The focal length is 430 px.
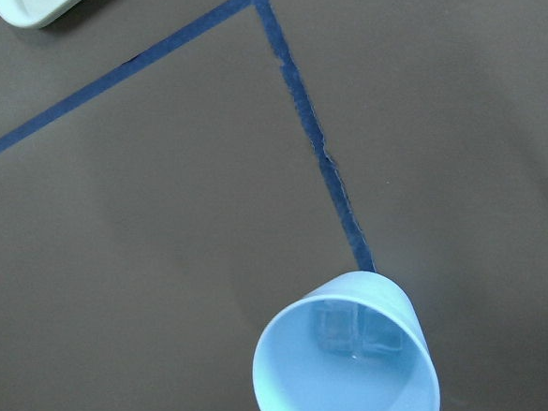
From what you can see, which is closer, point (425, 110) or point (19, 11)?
point (425, 110)

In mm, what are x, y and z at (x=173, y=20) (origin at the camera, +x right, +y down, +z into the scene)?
(-64, -119, 276)

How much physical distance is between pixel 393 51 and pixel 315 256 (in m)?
0.125

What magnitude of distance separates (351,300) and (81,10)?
26.7 cm

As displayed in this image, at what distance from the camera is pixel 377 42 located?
0.238 m

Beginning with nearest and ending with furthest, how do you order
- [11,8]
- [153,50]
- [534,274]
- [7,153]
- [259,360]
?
1. [259,360]
2. [534,274]
3. [153,50]
4. [11,8]
5. [7,153]

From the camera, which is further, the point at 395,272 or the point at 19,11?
the point at 19,11

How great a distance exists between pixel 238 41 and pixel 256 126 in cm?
5.3

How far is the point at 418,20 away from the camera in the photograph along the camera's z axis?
0.230m

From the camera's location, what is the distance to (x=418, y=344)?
17.8 centimetres

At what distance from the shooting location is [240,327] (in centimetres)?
28.2

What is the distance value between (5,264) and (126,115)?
0.530 feet

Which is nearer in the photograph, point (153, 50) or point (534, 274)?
point (534, 274)

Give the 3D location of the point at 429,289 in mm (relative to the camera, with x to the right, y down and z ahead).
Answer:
(87, 47, 242)

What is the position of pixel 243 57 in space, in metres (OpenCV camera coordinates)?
(-0.019, -0.091, 0.264)

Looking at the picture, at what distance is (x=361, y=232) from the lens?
251 millimetres

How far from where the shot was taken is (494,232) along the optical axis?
22.9 centimetres

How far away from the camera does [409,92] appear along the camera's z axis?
0.772 ft

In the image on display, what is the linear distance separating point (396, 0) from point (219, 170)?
0.142m

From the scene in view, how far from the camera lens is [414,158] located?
238mm

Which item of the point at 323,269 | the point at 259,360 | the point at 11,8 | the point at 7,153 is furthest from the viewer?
the point at 7,153

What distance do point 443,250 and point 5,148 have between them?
0.319 m

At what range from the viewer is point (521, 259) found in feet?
0.740
